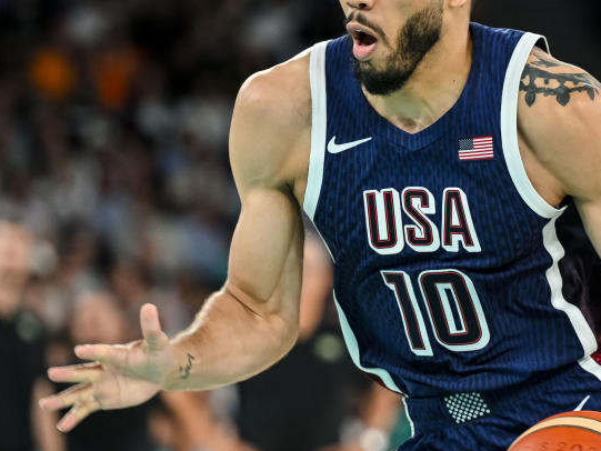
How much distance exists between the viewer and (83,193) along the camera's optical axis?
13882mm

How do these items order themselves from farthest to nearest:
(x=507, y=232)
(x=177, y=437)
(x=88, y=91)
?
(x=88, y=91) → (x=177, y=437) → (x=507, y=232)

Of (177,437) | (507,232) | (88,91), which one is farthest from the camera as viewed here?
(88,91)

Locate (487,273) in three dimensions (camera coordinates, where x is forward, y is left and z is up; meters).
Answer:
(4.11, -0.51, -0.13)

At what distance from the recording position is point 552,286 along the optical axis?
4.13 metres

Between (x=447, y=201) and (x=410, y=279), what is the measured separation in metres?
0.24

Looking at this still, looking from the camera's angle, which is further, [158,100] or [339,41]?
[158,100]

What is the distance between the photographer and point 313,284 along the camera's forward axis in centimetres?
849

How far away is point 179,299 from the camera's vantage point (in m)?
13.2

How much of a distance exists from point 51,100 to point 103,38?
110cm

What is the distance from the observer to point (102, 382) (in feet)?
13.1

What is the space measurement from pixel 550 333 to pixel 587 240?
0.29 metres

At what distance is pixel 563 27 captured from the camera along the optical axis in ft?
60.0

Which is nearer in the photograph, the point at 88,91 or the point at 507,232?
the point at 507,232

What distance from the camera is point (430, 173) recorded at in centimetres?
416

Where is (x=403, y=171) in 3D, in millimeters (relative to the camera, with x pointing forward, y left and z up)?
(4182, -287, 150)

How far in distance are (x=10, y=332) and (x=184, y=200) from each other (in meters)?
5.23

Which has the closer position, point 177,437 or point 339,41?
point 339,41

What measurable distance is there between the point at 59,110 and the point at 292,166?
33.9ft

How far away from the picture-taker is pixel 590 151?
13.0ft

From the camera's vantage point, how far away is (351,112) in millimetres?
4292

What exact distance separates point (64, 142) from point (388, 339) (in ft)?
33.4

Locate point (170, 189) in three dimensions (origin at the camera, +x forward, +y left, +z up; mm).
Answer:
(14416, 1240, 345)
